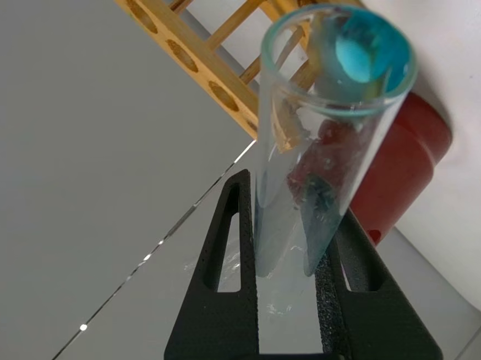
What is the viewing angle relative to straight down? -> 84 deg
